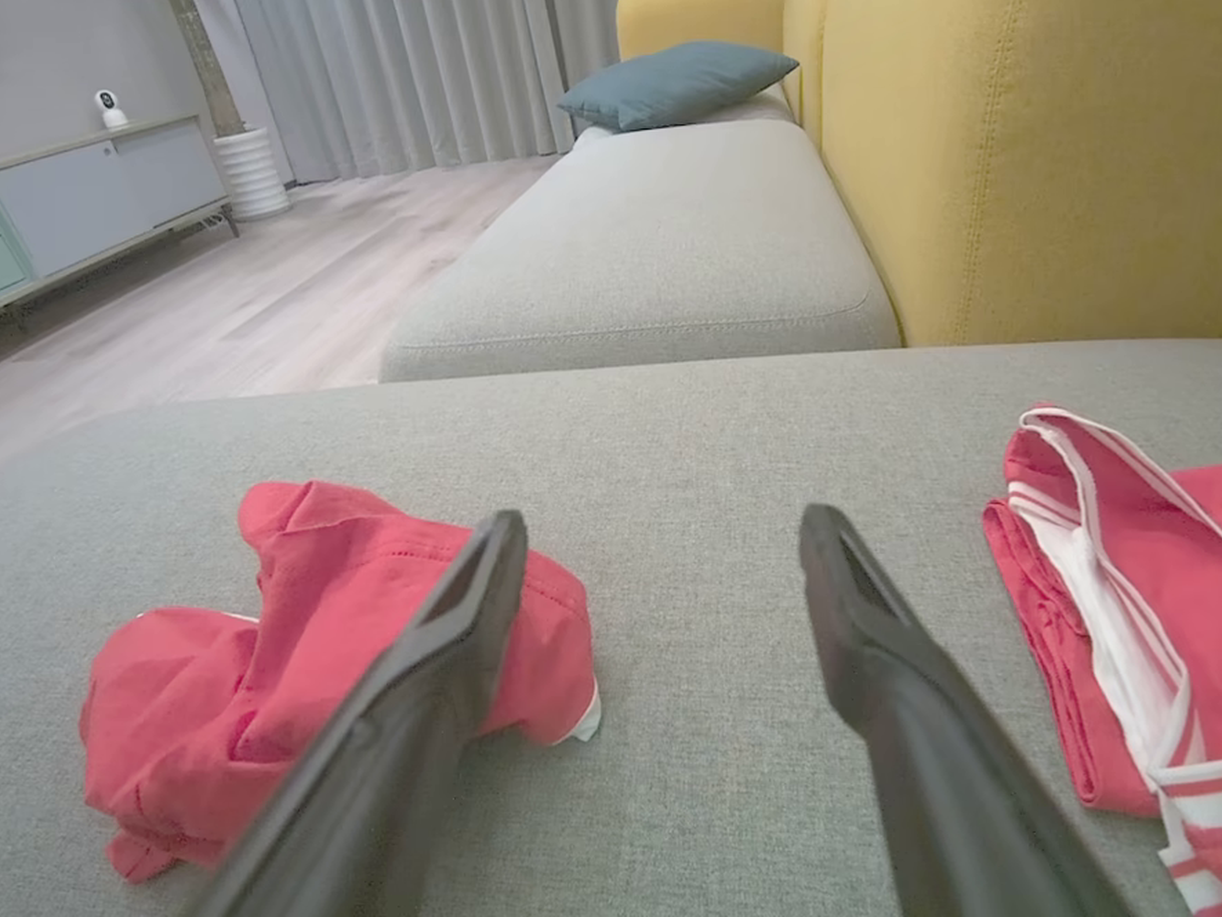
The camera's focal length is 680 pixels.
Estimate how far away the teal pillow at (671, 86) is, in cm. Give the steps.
Real size ≈ 53.0 cm
Edges: (576, 116), (782, 53)
Size in the image = √((782 - 576)² + (116 - 53)²) = 215 px
Depth = focal length × real size / size in the image = 680 × 53.0 / 215 = 167.6 cm
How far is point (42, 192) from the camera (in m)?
2.044
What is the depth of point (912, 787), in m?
0.068
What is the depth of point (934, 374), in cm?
44.0
